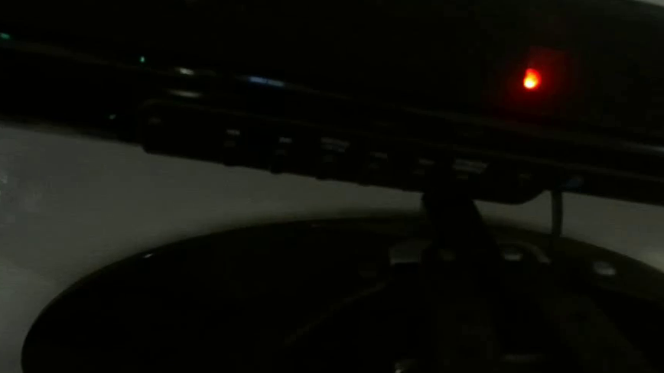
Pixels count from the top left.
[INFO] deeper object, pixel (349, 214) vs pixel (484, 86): Pixel (349, 214).
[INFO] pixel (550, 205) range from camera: 274 mm.
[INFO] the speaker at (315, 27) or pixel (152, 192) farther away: Pixel (152, 192).
